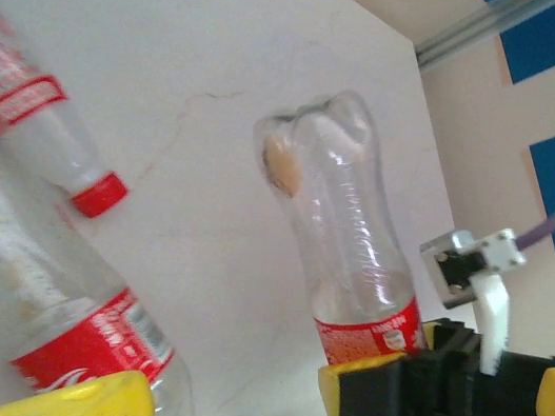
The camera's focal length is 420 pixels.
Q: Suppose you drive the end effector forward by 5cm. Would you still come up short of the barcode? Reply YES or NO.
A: YES
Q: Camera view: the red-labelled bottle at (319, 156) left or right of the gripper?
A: Left
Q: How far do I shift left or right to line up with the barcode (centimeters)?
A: Left 10.7cm
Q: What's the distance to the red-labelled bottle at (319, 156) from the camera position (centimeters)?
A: 21.2cm
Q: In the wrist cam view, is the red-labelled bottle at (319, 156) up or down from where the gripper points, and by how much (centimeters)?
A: Up 1.7cm
